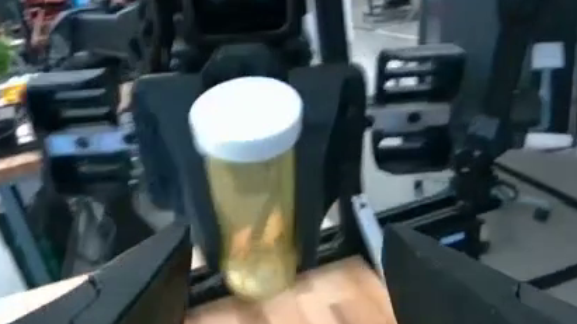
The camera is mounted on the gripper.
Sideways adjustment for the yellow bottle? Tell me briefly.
Looks like 12 mm to the left.

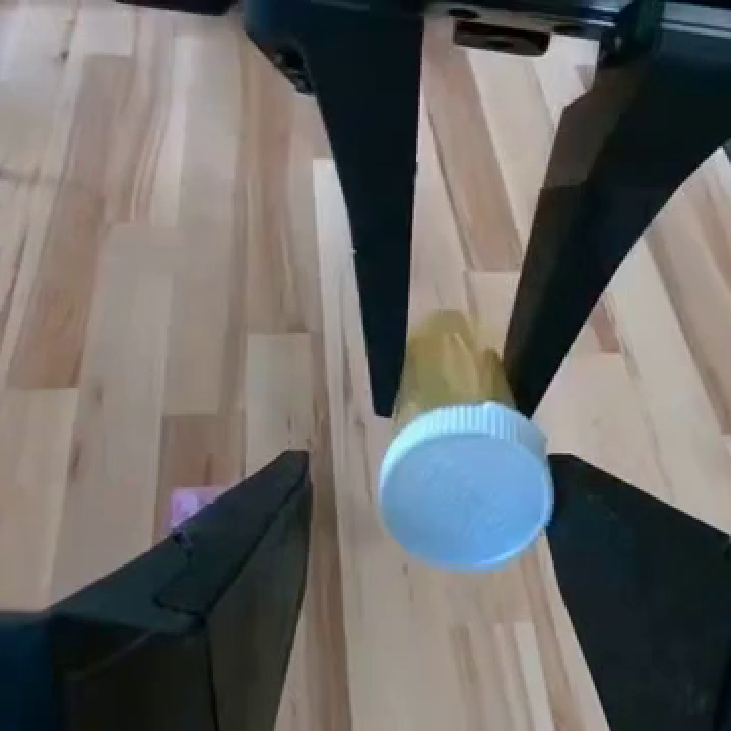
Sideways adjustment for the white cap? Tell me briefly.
Looks like 3 mm to the right.

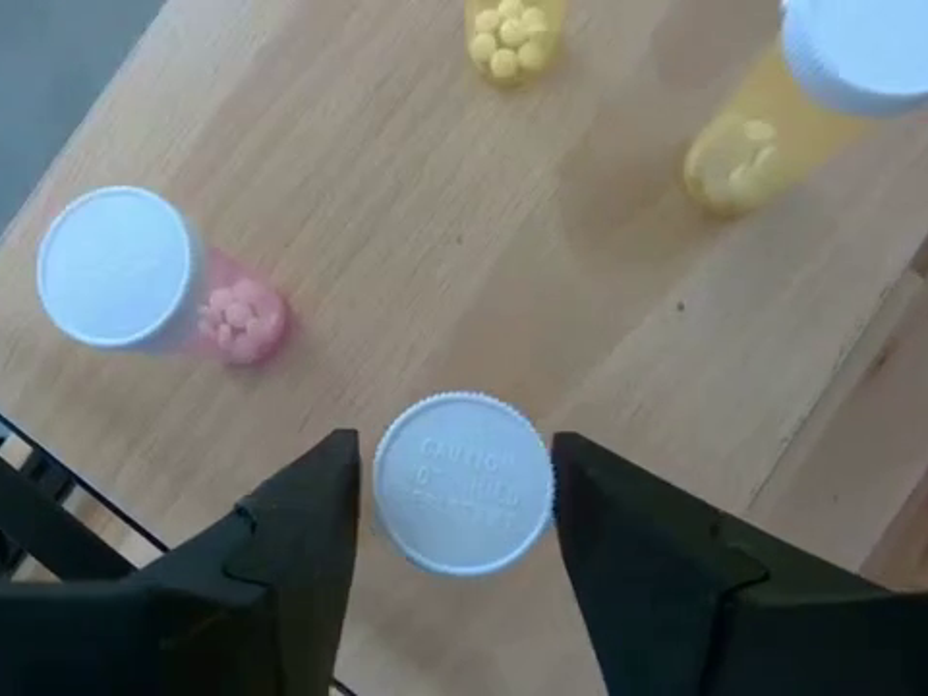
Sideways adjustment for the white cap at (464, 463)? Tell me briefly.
Looks like 2 mm to the left.

